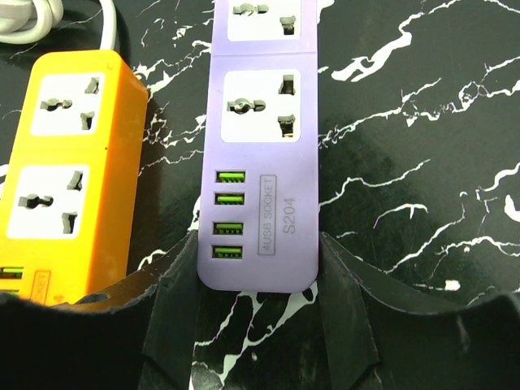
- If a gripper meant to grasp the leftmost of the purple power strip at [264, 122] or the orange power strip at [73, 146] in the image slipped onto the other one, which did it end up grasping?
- the purple power strip
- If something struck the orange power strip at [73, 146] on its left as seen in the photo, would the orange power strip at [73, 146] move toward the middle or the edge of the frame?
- the middle
